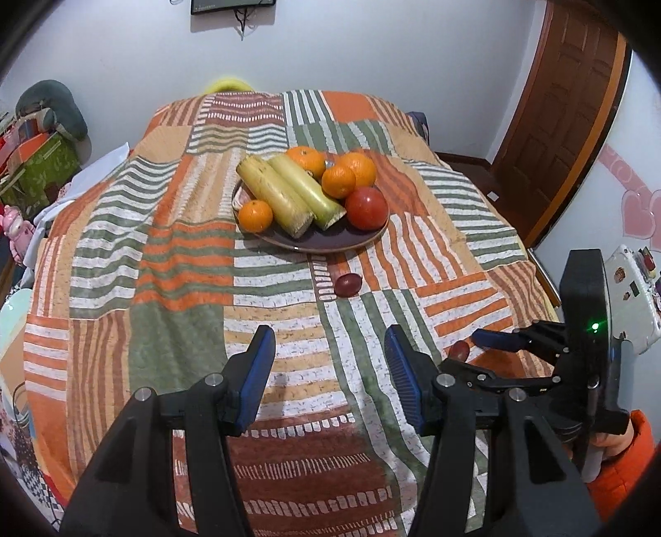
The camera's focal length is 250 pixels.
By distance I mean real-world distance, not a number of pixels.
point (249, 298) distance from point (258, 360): 13.2 cm
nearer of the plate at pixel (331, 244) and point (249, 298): Point (249, 298)
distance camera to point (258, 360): 9.4 cm
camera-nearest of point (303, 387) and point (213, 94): Point (303, 387)
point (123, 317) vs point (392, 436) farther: Point (123, 317)
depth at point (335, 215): 26.3 cm
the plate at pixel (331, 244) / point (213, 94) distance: 54.7 cm
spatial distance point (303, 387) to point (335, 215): 17.0 cm
